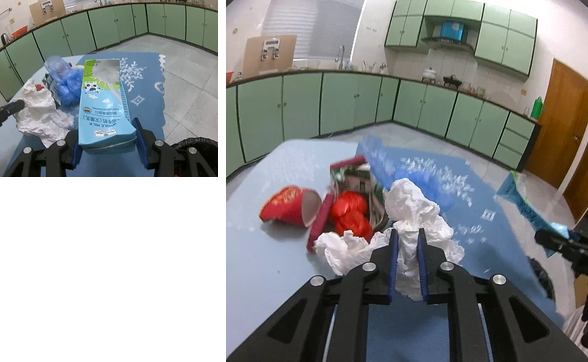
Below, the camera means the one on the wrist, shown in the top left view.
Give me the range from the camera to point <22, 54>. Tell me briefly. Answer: Close to 4.0 ft.
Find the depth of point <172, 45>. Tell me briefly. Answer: Estimated at 5.6 ft.
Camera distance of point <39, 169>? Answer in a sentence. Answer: It's roughly 0.2 ft from the lens.
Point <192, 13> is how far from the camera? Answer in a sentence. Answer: I'd say 4.1 ft.
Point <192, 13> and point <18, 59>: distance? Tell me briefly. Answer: Best guess: 9.0 ft.
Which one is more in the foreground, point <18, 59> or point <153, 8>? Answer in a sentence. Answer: The nearer one is point <18, 59>.
